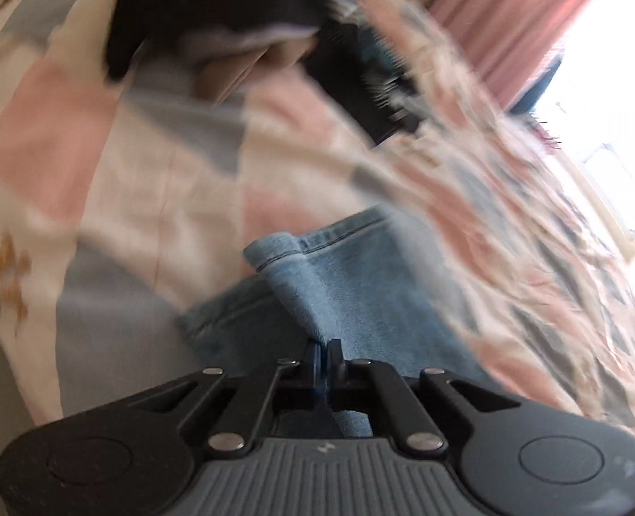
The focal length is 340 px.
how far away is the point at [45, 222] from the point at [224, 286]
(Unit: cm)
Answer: 13.3
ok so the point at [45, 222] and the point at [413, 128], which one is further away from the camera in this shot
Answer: point at [413, 128]
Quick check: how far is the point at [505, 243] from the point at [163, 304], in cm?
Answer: 47.3
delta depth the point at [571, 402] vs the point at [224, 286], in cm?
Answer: 11.6
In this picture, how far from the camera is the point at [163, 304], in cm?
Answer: 17.9
